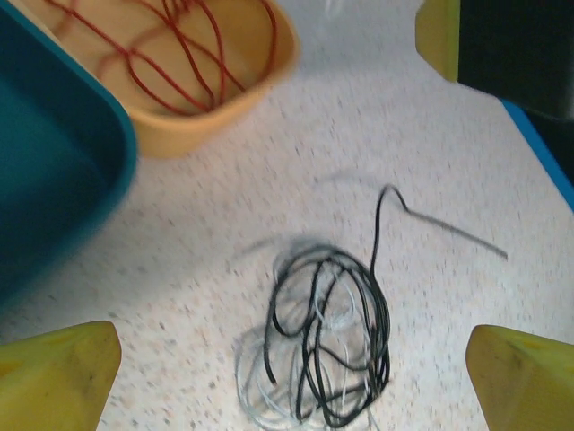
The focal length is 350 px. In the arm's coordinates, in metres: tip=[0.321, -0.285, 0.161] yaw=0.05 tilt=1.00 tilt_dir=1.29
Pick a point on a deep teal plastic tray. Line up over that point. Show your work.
Deep teal plastic tray: pixel (66, 134)
Where the gripper would land: (183, 362)
Offset right in the image ≈ -0.095 m
Offset up in the image ≈ 0.131 m
Image right, in the arm's axes = (cos(yaw), sin(yaw)) = (cos(0.05), sin(0.05)) = (0.999, 0.050)
Image up, in the arm's axes = (-sin(yaw), cos(yaw)) = (-0.050, 0.999)
Move = offset right · image right + offset up · image up = -0.095 · (0.999, 0.050) + 0.131 · (-0.050, 0.999) = (-0.101, 0.126) m
Target = tip + move = (0.321, -0.285) + (-0.101, 0.126) = (0.220, -0.159) m
Distance to move = √((-0.101)² + 0.126²) = 0.161 m
Already lined up (within 0.02 m)? 0.161 ≥ 0.02, so no
